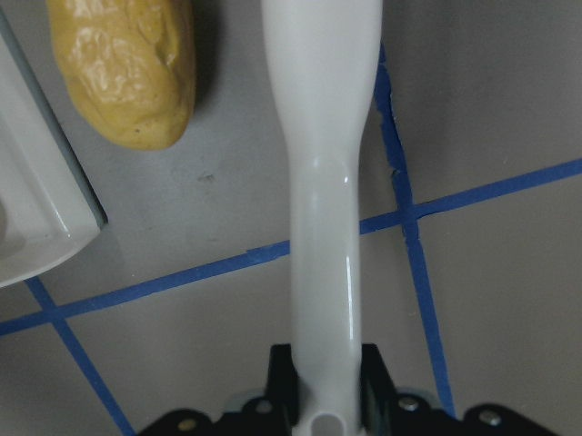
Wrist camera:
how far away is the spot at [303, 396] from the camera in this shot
13.0 cm
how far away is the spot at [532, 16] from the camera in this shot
21.4 cm
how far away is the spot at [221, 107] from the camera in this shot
22.6 cm
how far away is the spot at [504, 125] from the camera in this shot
23.6 cm
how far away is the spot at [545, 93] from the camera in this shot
23.0 cm
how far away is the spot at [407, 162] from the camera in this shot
24.2 cm
